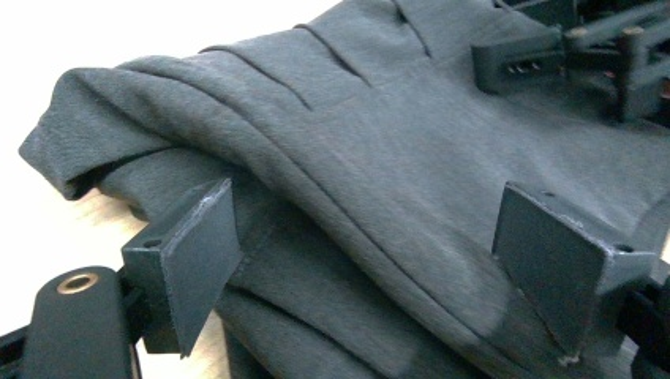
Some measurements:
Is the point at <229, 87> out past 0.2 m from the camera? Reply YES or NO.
NO
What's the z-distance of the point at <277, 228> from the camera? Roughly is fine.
0.10 m, roughly.
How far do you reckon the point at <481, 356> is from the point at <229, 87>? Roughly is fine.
That's roughly 0.11 m.
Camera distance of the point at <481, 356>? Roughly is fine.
0.09 m, roughly.
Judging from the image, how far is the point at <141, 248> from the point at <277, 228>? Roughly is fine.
That's roughly 0.04 m.
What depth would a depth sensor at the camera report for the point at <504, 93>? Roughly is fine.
Its depth is about 0.18 m.
